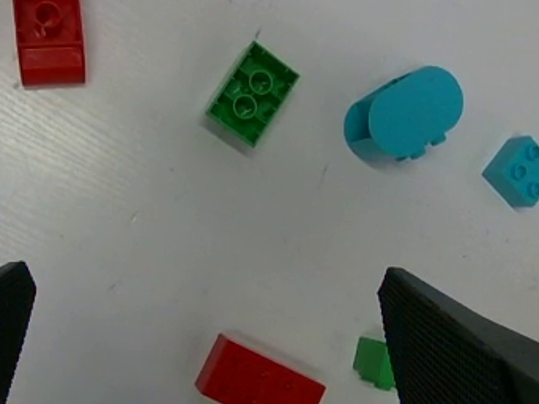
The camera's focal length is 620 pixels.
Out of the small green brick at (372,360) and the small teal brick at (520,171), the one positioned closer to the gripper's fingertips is the small green brick.
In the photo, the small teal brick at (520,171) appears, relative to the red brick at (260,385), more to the right.
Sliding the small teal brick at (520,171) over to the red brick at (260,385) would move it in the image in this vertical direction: down.
